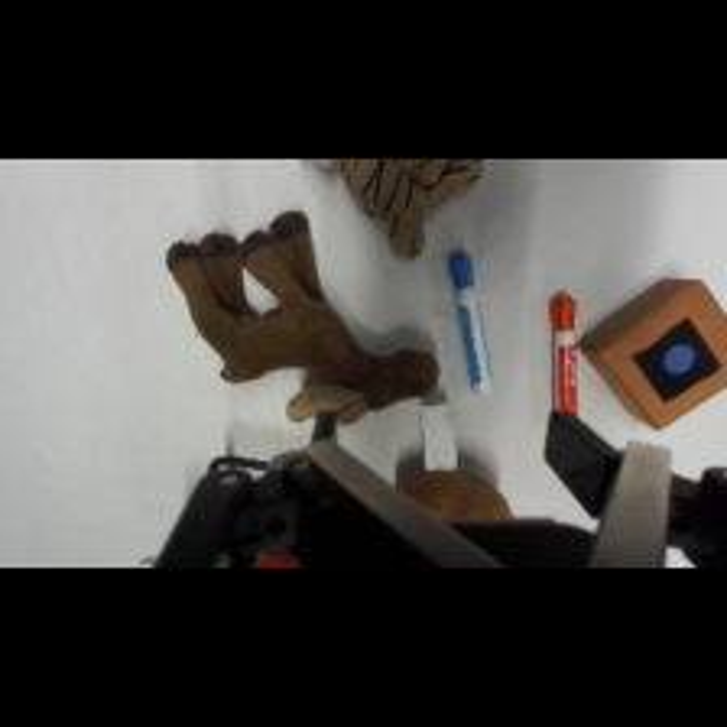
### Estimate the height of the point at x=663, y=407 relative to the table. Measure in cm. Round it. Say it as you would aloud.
four centimetres

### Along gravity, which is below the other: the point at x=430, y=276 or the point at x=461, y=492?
the point at x=430, y=276

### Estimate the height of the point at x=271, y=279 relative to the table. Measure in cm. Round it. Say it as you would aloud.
four centimetres

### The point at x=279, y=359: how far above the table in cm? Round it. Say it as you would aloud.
five centimetres

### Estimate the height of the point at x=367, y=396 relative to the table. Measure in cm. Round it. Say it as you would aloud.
five centimetres

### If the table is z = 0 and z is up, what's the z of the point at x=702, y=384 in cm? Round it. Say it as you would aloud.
four centimetres

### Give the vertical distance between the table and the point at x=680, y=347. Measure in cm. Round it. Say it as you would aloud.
four centimetres

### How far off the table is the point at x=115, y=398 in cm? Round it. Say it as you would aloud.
zero centimetres

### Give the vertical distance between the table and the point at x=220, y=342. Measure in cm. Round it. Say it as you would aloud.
four centimetres

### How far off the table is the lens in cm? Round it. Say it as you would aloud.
thirty-five centimetres

